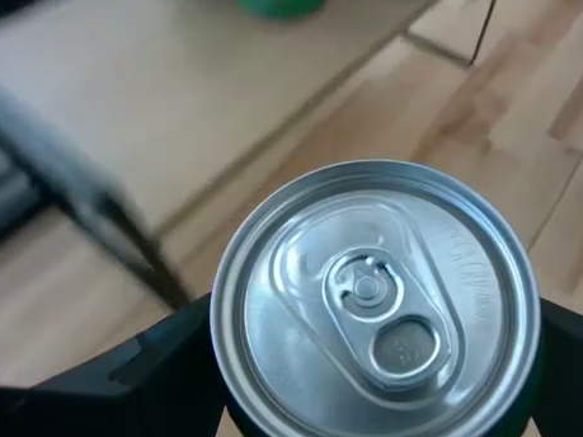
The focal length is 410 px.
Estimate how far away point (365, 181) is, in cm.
9.0
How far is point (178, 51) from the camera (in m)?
0.241
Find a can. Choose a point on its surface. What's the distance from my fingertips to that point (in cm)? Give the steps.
Where the fingertips would meet: pixel (370, 303), depth ≈ 11.0 cm
Can: pixel (375, 305), depth ≈ 7.4 cm
Ahead = object depth - fingertip depth = 7.4 - 11.0 = -3.6 cm
Right of the fingertips ≈ -0.2 cm
Down from the fingertips ≈ -0.6 cm
Total distance = √(ahead² + right² + down²) = √((-3.6)² + (-0.2)² + (-0.6)²) = 3.7 cm
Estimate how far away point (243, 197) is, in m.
0.364
